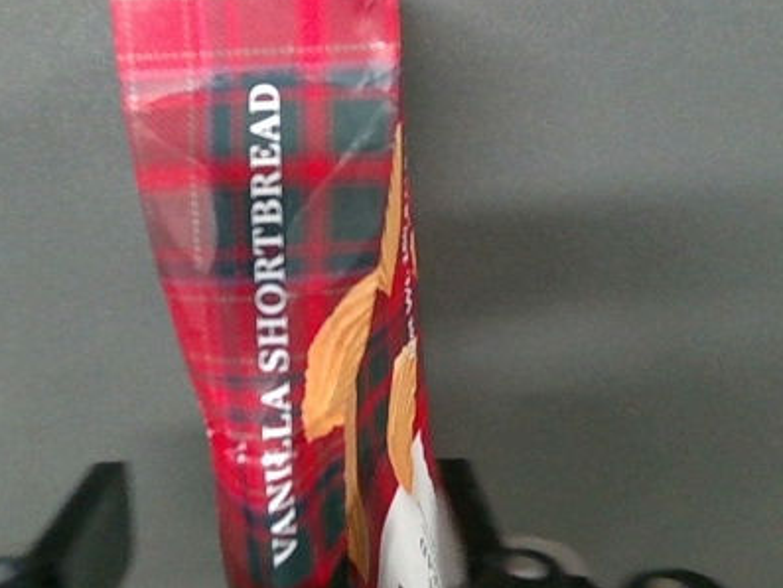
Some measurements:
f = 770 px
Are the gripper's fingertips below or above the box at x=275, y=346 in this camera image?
below
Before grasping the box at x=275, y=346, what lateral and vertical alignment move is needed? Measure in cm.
right by 0 centimeters, then up by 5 centimeters
